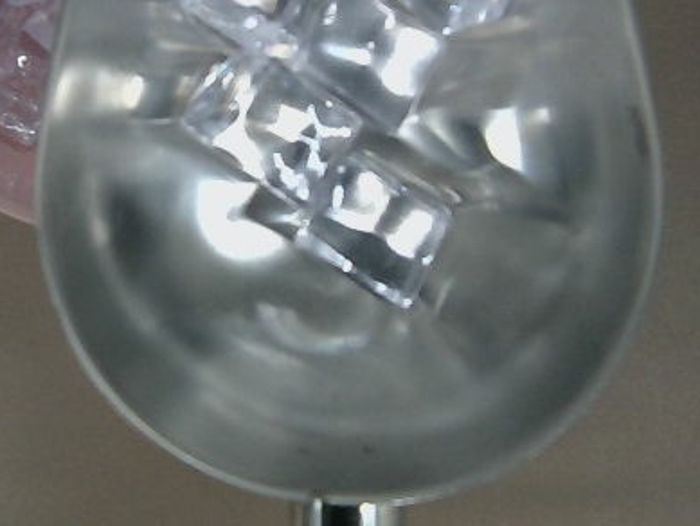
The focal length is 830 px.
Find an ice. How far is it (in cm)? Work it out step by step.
Pixel: (252, 112)
Edge pixels: (203, 82), (333, 163)
Span in pixels = √((333 - 203)² + (163 - 82)²) = 153 px
Real span ≈ 2.9 cm
Distance = focal length × real span / span in pixels = 830 × 2.9 / 153 = 15.7 cm
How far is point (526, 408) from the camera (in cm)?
13.3
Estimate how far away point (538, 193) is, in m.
0.144
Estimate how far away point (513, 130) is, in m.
0.146
